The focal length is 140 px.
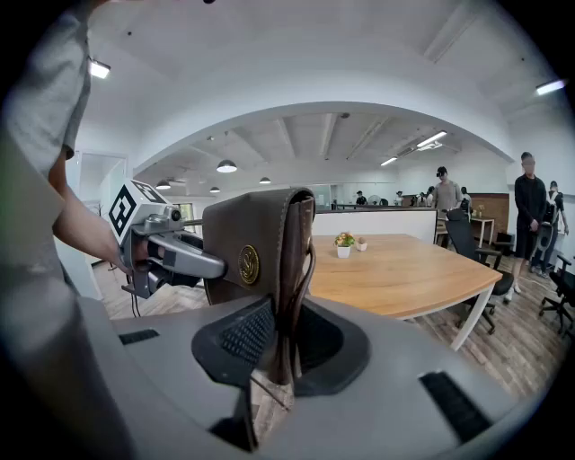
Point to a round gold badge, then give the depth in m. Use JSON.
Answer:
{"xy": [255, 255], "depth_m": 0.110}

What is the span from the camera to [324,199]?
20.652 feet

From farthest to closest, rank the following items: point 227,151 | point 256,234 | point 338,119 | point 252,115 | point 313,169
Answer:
point 313,169 → point 227,151 → point 338,119 → point 252,115 → point 256,234

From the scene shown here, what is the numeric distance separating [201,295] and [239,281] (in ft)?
6.76

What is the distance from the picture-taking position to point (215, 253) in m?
0.13

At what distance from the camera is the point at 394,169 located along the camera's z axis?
4.99 meters

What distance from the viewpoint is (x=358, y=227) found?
49.22 inches

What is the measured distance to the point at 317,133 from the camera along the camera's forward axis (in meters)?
3.93

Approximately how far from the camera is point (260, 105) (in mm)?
1190

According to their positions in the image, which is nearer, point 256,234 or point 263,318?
point 263,318

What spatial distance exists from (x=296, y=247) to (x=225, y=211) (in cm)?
8.2

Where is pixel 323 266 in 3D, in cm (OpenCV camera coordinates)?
(17.5, 19.3, 65.3)

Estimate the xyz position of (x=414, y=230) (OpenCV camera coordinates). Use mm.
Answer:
(1341, 28, 1140)

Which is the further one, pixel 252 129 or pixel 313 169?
pixel 313 169

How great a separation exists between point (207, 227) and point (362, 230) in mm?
1379

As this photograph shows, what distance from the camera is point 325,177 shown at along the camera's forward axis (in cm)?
577.3

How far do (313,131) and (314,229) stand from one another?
4057mm

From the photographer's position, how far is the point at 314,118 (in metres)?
3.16
